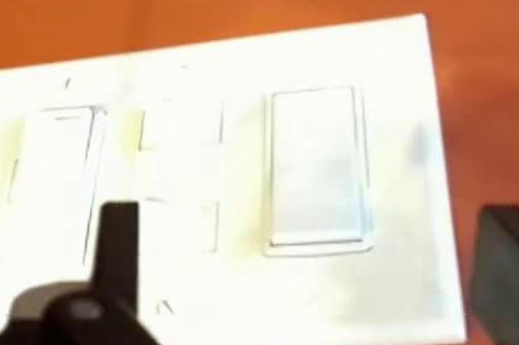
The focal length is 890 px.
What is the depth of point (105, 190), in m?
0.295
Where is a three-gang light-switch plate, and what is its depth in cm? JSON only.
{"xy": [241, 192], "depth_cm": 28.1}
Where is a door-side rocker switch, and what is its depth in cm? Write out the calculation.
Pixel: (317, 168)
Edges: (268, 170), (366, 170)
Span in pixels = 366 − 268 = 98 px
Real span ≈ 3.0 cm
Distance = focal length × real span / span in pixels = 890 × 3.0 / 98 = 27.2 cm
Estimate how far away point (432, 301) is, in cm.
24.5
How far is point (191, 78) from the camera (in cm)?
31.4
